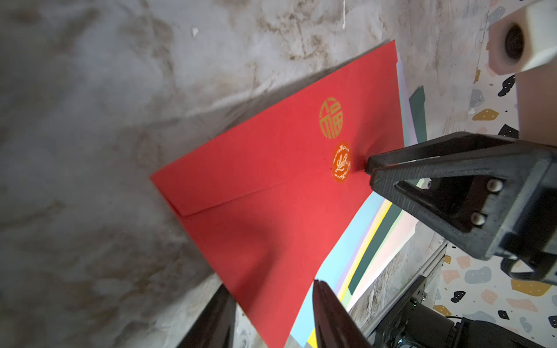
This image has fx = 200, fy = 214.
[request] If the end effector wanted to touch the red envelope located at (271, 180), how should it shift along each of its own axes in inches?
[reply] Left 0.1 inches, up 1.5 inches, forward 1.4 inches.
